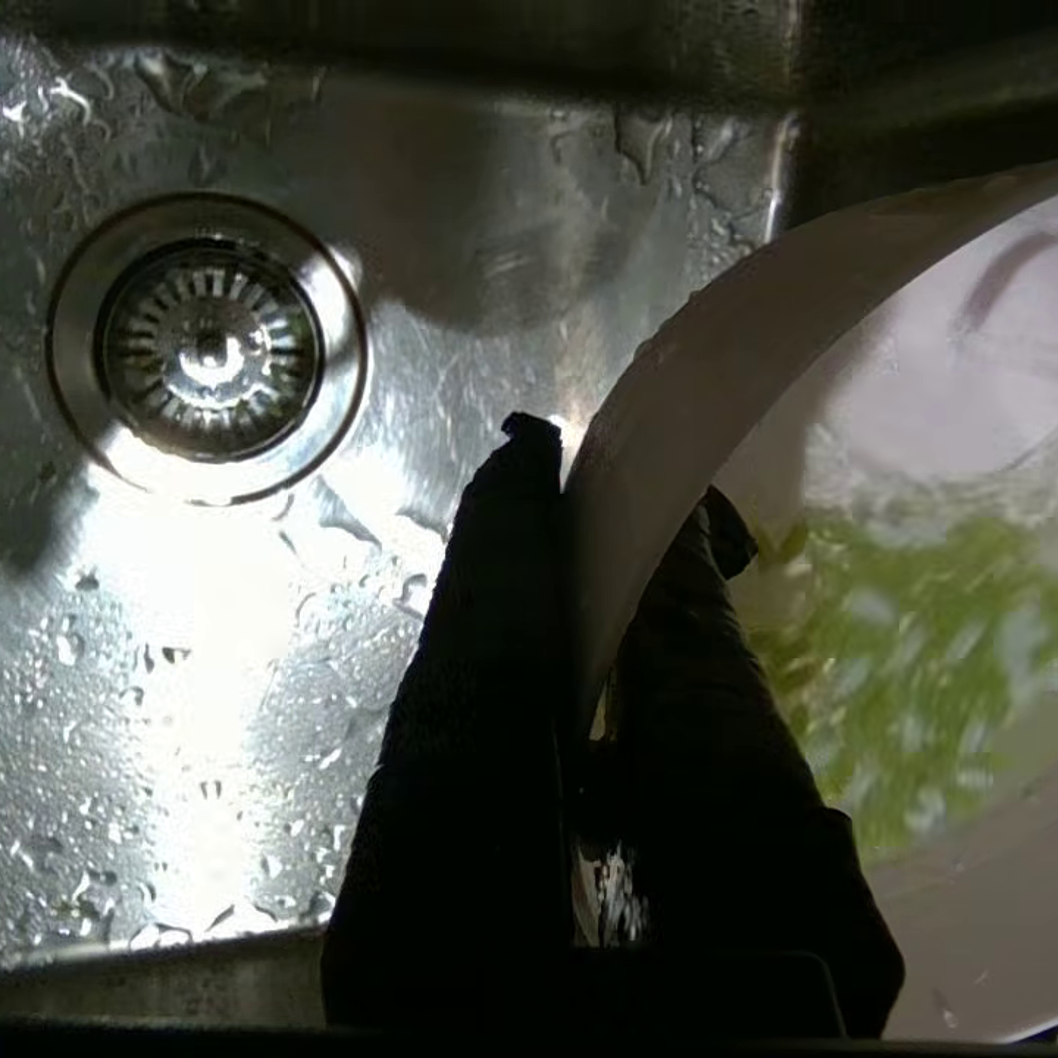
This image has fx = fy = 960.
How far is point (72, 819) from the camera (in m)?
0.421
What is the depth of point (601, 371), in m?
0.422
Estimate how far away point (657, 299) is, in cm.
42.2
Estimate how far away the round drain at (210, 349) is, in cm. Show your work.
Real size: about 12.1 cm
Opposite edges: (49, 349), (363, 349)
Size in the image = 363 - 49 = 314 px
Depth = focal length * real size / size in the image = 960 * 12.1 / 314 = 37.0 cm
